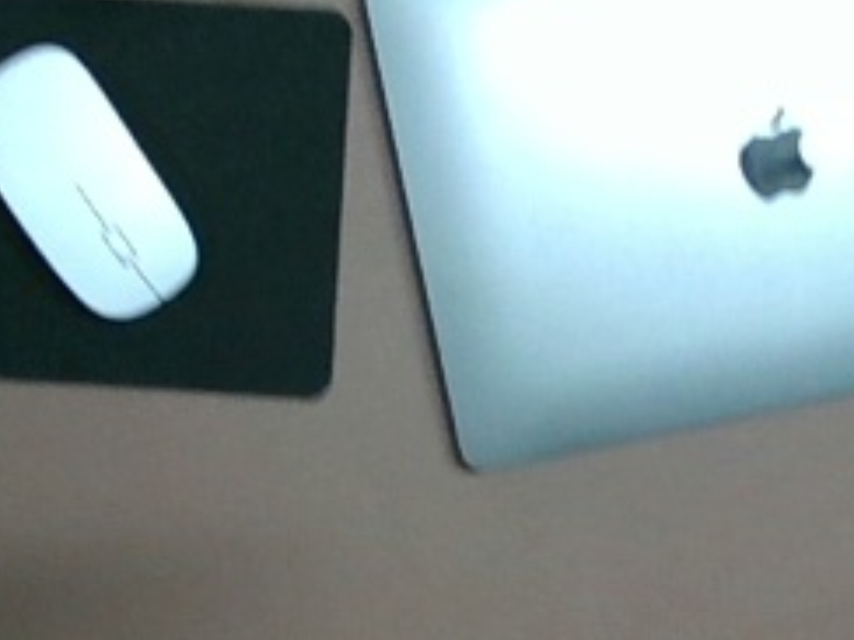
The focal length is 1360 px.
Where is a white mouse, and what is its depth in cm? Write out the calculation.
Pixel: (61, 155)
Opposite edges: (0, 63), (157, 306)
Size in the image = sqrt((157 - 0)^2 + (306 - 63)^2) = 289 px
Actual size ≈ 11.5 cm
Depth = focal length * actual size / size in the image = 1360 * 11.5 / 289 = 54.1 cm
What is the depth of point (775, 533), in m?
0.59
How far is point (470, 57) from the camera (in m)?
0.55
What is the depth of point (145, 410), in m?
0.58
